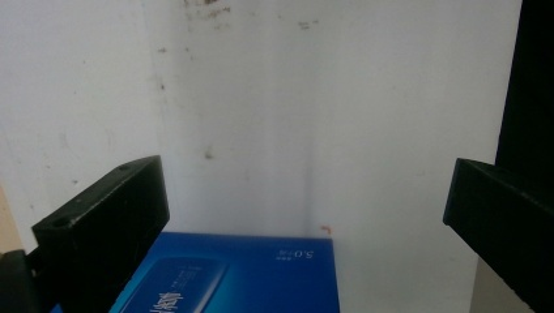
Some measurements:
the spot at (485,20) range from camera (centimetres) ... 21.6
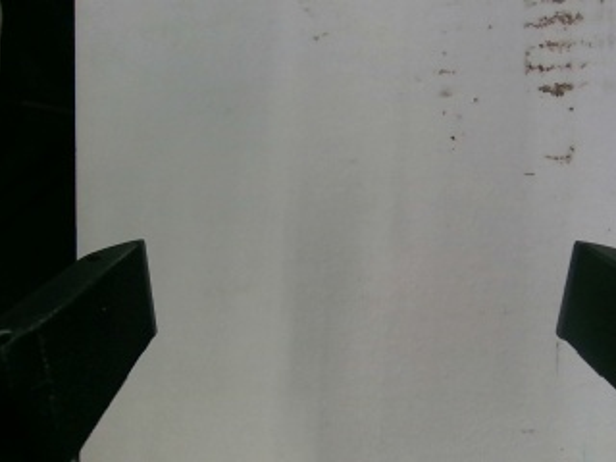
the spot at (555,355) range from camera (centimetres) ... 20.2
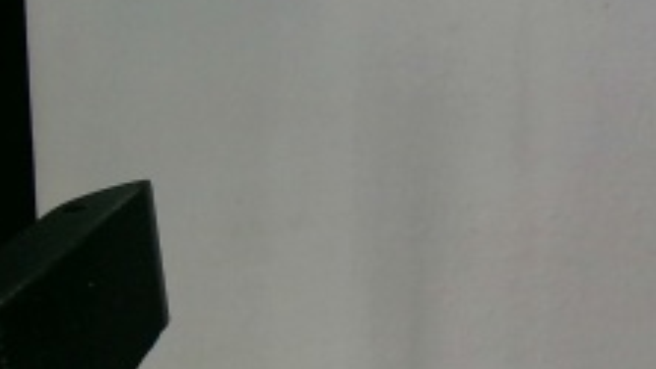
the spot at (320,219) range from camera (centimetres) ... 21.1
